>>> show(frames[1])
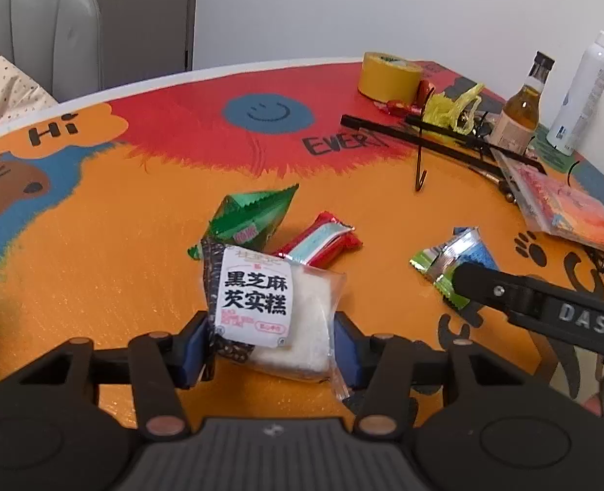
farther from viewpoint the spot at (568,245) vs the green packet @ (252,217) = The spot at (568,245).
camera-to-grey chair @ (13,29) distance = 0.531 m.
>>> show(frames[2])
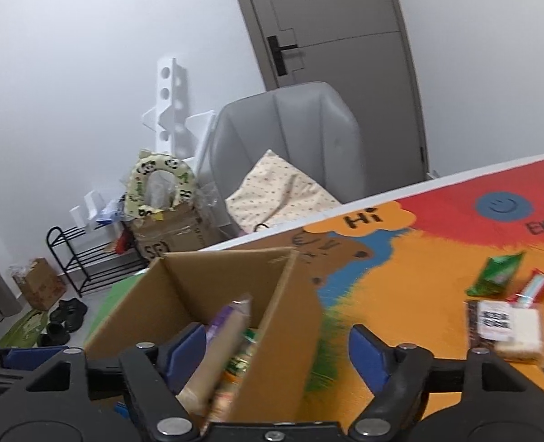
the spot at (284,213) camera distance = 1.003 m.
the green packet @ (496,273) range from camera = 0.263 m.
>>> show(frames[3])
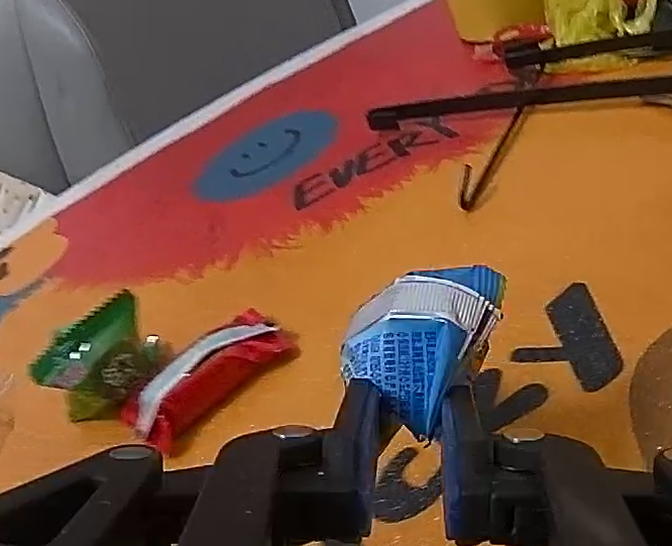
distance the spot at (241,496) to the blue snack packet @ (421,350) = 0.066 m.
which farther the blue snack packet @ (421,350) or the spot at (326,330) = The spot at (326,330).
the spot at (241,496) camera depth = 0.084 m.
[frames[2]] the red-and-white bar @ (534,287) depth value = 0.250 m.
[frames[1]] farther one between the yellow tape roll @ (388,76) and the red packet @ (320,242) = The yellow tape roll.
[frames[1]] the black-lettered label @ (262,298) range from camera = 0.140 m.
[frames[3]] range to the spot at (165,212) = 0.442 m.
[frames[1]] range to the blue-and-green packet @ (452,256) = 0.221 m.
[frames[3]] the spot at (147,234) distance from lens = 0.427 m.
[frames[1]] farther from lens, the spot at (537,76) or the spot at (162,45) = The spot at (162,45).
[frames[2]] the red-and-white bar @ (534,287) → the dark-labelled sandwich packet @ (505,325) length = 0.073 m.
